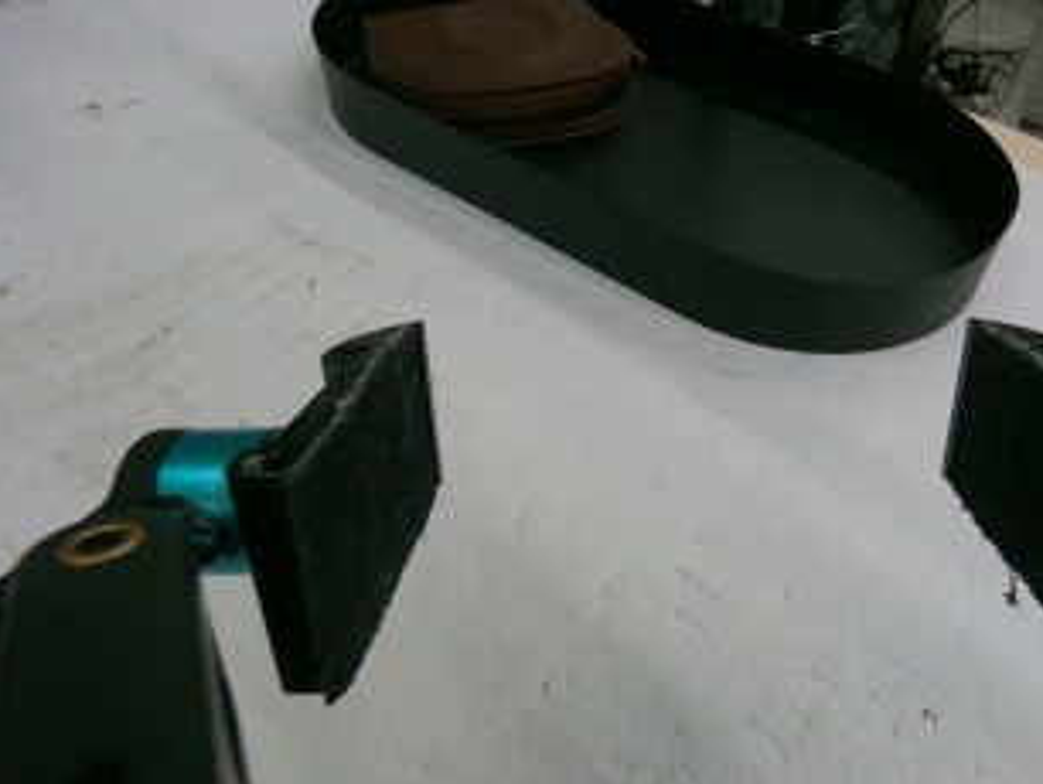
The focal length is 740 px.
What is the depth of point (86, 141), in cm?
28.3
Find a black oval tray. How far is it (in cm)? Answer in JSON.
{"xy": [792, 199], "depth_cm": 29.6}
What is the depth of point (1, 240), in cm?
24.3
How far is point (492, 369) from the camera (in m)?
0.222
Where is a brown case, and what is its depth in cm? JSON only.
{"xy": [516, 66], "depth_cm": 28.6}
